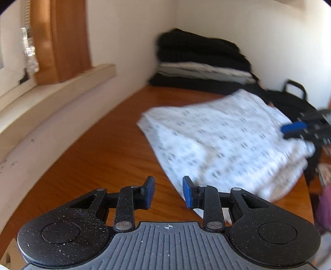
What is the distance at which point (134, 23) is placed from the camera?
32.2cm

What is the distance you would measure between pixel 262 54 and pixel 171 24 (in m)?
0.430

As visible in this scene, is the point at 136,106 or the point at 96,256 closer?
the point at 96,256

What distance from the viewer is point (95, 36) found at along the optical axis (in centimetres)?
22.6

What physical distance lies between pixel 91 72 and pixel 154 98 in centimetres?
20.4

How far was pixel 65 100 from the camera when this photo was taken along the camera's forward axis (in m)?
0.179

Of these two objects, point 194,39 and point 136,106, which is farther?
point 194,39

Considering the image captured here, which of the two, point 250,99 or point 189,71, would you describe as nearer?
point 250,99

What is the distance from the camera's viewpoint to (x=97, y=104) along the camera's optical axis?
0.295m

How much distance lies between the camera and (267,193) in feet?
0.523

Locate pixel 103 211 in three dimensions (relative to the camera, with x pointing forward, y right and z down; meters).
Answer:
(0.076, -0.037, 0.039)

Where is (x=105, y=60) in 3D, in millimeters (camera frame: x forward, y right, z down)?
(281, -136, -173)

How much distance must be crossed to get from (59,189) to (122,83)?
0.288 metres

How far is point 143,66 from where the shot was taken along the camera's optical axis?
17.08 inches

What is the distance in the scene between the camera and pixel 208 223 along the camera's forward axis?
0.197 feet

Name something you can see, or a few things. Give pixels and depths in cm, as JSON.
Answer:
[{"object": "bag", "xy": [290, 102], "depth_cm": 56.0}]

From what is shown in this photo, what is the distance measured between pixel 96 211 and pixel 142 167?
14.6 cm

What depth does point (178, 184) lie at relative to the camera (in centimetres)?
17.8
